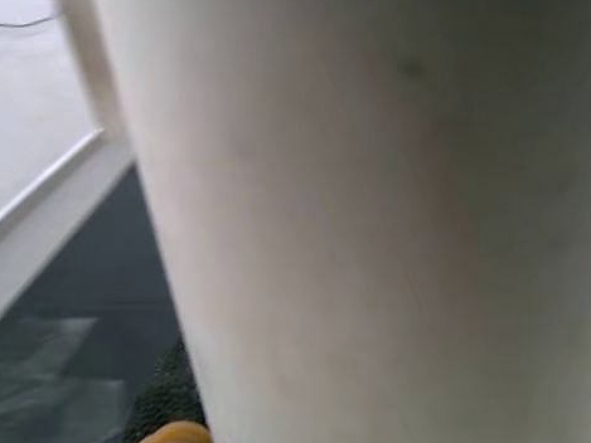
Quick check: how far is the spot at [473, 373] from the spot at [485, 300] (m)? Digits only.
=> 0.008
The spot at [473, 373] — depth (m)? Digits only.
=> 0.048
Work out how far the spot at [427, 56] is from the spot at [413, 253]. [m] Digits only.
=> 0.016
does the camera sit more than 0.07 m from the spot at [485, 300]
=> no
